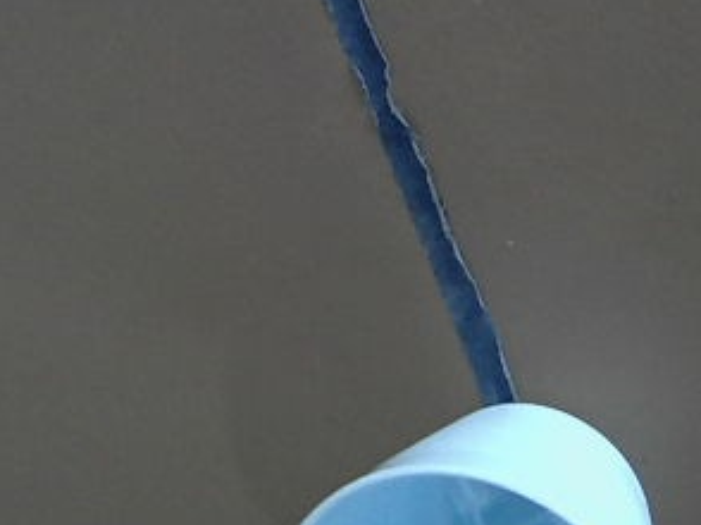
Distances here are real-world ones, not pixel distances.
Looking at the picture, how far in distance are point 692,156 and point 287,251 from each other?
107mm

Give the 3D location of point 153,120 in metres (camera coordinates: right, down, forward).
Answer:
(-0.056, -0.040, 0.311)

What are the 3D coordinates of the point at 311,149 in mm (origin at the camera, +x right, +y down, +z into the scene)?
(-11, -31, 298)

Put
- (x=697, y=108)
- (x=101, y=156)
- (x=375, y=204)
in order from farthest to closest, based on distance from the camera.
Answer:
(x=101, y=156), (x=375, y=204), (x=697, y=108)

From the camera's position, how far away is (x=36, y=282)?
1.087 ft

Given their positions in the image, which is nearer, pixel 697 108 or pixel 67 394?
pixel 697 108

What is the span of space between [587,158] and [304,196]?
0.247ft

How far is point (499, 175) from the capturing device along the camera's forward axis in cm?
28.3

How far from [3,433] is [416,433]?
0.433 feet

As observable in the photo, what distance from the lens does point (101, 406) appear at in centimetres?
33.0

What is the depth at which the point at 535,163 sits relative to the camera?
28.0 cm

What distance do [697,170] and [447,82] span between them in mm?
64

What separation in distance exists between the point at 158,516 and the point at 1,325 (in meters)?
0.07

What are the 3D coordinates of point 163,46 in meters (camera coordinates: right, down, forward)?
(-0.053, -0.061, 0.307)

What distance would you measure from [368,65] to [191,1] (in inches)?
2.16

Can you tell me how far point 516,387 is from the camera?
290 millimetres

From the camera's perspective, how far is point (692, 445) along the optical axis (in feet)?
0.92

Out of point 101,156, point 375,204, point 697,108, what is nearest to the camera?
point 697,108

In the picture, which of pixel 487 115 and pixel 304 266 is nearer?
pixel 487 115

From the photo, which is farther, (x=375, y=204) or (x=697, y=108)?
(x=375, y=204)

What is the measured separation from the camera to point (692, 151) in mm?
269

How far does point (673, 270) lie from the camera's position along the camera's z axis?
0.27 meters

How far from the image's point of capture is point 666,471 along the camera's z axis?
0.28 m
